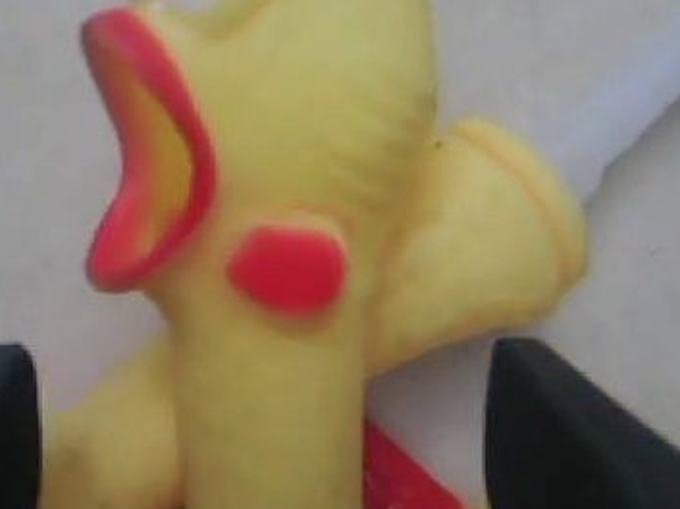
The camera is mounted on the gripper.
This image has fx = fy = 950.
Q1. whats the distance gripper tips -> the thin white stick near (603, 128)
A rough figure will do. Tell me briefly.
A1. The distance from the fingertips to the thin white stick near (603, 128) is 12 cm.

